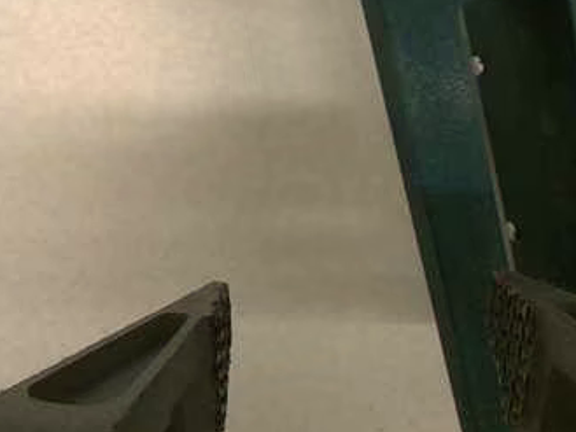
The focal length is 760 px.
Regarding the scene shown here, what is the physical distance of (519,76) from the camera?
0.18 m

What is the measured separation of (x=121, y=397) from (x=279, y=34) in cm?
16.3

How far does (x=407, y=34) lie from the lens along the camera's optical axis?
0.14 meters

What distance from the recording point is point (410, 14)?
14.3cm

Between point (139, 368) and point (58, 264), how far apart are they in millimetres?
156

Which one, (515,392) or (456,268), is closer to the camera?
(515,392)

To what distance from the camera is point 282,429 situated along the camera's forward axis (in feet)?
0.88

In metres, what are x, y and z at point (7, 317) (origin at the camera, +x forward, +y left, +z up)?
(0.250, 0.090, -0.033)

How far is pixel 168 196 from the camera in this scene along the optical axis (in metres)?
0.24

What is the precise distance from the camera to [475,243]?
159 millimetres

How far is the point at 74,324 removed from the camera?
0.25m

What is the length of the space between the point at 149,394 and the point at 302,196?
0.521 ft

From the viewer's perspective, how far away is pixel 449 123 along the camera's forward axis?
0.15 metres

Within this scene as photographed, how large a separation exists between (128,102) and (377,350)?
0.12 m

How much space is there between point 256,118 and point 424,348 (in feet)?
0.32

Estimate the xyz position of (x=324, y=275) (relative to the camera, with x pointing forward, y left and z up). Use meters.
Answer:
(0.255, -0.013, -0.020)

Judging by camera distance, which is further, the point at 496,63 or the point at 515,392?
the point at 496,63

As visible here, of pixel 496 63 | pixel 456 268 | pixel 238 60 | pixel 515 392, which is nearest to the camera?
pixel 515 392

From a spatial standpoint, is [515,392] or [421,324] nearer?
[515,392]

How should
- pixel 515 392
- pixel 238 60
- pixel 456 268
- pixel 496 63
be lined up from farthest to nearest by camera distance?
pixel 238 60
pixel 496 63
pixel 456 268
pixel 515 392

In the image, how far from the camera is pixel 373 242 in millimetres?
253

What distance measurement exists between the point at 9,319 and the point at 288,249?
93 mm

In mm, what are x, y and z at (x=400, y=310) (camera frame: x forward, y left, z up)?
(259, -38, -32)
